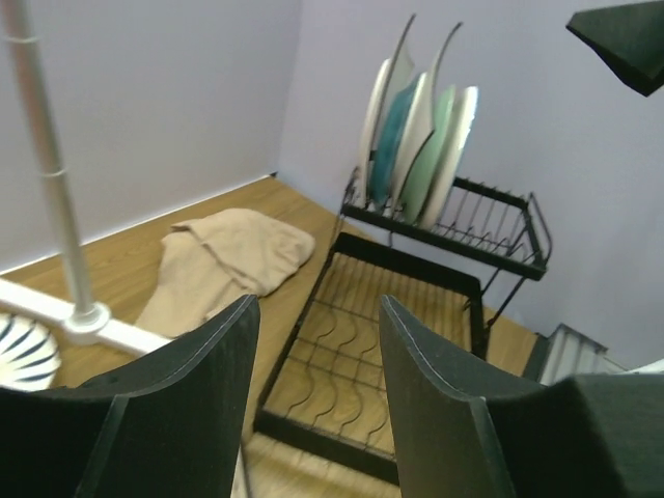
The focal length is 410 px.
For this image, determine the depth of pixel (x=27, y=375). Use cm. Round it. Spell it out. forty-nine centimetres
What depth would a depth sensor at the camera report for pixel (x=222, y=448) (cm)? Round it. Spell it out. ten centimetres
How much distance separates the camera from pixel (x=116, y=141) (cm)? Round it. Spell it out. sixty-six centimetres
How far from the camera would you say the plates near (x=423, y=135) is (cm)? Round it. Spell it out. forty-three centimetres
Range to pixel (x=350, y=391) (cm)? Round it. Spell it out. fifty-six centimetres
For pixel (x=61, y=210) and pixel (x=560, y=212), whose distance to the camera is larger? pixel (x=560, y=212)
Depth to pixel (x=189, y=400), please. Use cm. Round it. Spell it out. eight centimetres
